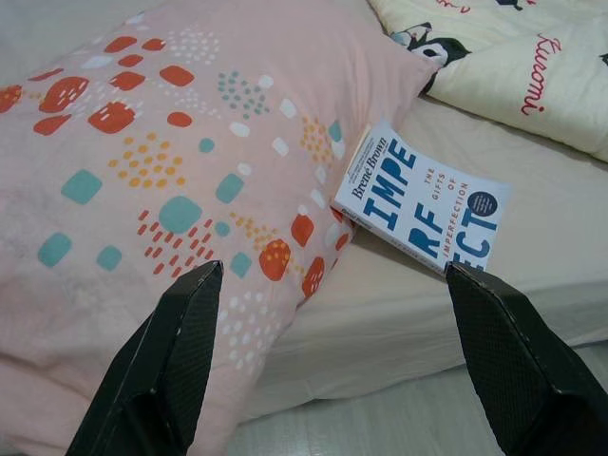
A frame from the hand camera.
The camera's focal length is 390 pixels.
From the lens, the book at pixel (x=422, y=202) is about 18.5in away.
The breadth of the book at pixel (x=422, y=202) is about 7.8in.
